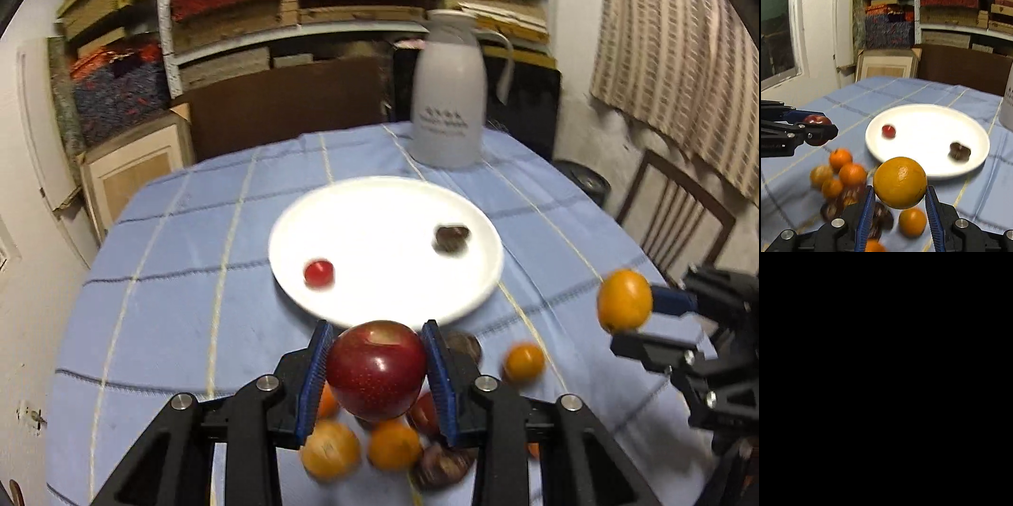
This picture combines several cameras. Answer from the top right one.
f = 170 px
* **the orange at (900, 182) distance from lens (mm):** 105
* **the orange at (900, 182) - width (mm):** 35
